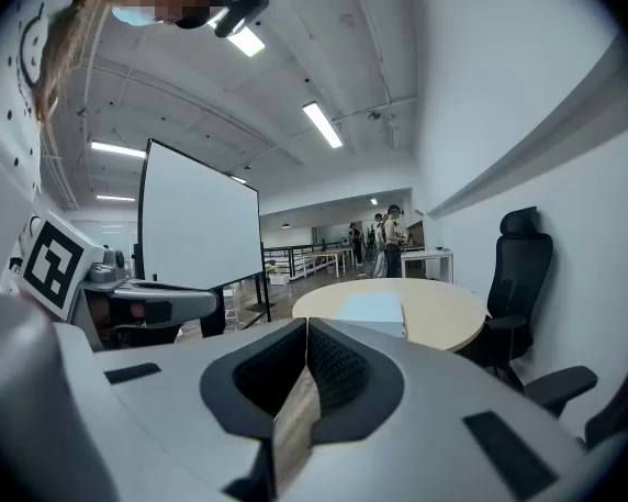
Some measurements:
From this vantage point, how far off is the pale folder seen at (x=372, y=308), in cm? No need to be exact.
65 centimeters.
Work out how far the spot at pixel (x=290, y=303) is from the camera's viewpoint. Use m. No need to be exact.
I'd say 3.07 meters.
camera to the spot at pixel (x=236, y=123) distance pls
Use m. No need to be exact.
Its depth is about 2.44 meters.
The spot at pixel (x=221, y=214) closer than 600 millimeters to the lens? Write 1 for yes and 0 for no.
0
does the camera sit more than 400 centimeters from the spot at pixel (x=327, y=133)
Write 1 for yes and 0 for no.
0
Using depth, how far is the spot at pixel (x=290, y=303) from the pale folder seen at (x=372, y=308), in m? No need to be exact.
About 2.63 meters, straight-line.
